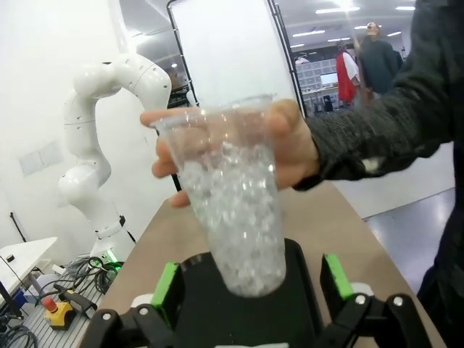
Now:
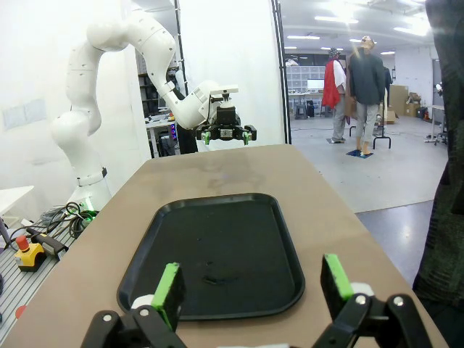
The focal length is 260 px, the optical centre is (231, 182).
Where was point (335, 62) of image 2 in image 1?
[344, 54]
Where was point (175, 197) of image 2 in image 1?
[194, 249]
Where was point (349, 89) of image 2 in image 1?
[363, 80]
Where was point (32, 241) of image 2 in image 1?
[60, 299]
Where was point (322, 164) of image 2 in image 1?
hidden
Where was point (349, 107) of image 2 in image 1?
[366, 98]
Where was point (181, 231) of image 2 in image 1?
[200, 294]
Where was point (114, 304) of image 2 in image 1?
out of view
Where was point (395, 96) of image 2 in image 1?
hidden
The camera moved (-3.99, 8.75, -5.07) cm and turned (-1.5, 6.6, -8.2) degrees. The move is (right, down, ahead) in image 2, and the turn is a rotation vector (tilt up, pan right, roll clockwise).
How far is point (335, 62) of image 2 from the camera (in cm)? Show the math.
Match in image 1: (344, 54)
Lens distortion: too large to triangulate
Depth: about 367.6 cm
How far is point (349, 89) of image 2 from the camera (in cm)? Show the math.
Match in image 1: (363, 80)
Lens distortion: too large to triangulate
Depth: about 344.7 cm
